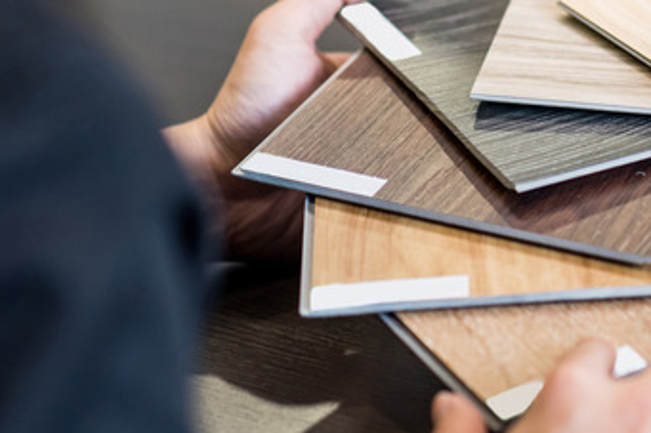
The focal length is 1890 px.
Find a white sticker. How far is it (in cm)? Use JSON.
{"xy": [390, 292], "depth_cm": 68.4}
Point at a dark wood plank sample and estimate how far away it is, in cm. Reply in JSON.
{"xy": [462, 189], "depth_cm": 72.3}
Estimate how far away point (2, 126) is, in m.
0.476
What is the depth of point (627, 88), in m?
0.750
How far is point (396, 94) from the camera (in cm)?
79.0
